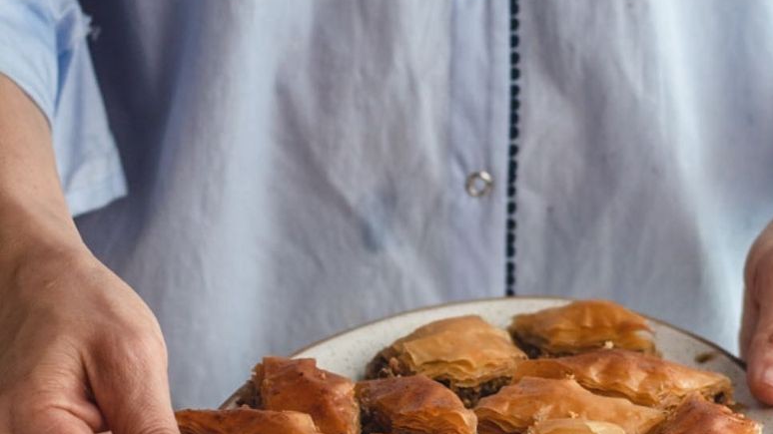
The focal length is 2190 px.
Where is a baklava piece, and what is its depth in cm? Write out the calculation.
Location: (632, 375)
Opposite edges: (519, 367), (732, 388)
Size in pixels = √((732 − 519)² + (388 − 367)²) = 214 px
Physical size ≈ 9.8 cm
Distance from the camera = focal length × physical size ÷ size in pixels = 2190 × 9.8 ÷ 214 = 100.3 cm
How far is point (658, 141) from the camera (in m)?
1.142
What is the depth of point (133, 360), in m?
0.914
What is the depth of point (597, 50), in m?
1.128
